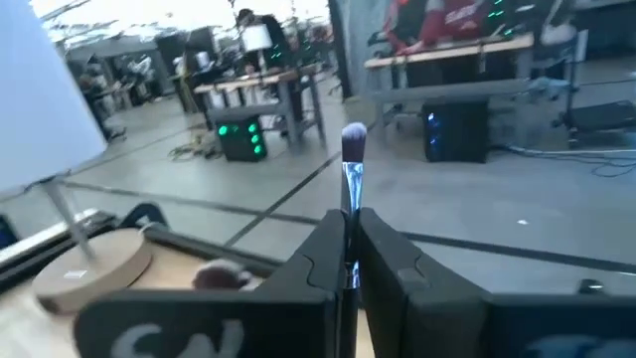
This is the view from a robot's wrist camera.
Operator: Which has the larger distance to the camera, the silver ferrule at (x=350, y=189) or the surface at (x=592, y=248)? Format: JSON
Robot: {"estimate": "surface at (x=592, y=248)"}
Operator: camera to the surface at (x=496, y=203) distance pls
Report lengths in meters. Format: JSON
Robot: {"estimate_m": 1.928}
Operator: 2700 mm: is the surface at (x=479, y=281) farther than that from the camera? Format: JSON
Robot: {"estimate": false}
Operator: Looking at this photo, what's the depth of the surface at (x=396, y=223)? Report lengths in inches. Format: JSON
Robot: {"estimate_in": 76.2}
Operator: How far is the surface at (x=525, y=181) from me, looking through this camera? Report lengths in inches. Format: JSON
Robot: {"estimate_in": 82.4}
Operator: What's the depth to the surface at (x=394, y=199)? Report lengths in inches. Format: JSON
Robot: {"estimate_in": 86.8}
